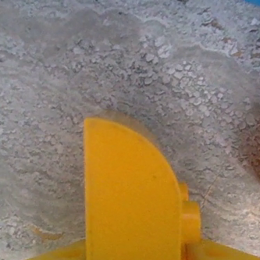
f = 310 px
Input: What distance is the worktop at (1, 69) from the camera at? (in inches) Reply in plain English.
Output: I'd say 3.4 inches.
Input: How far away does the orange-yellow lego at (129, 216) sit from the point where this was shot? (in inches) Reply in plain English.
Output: Close to 2.5 inches.
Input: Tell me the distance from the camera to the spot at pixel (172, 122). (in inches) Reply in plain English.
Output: That's 3.6 inches.
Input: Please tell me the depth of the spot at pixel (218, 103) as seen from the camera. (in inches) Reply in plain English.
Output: 3.6 inches, roughly.
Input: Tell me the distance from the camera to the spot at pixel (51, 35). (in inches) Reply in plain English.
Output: Estimated at 3.4 inches.
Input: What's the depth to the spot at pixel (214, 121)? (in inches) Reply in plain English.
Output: About 3.6 inches.
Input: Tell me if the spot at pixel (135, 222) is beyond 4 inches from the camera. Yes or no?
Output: no
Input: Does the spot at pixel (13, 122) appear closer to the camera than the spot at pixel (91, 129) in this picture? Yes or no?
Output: no
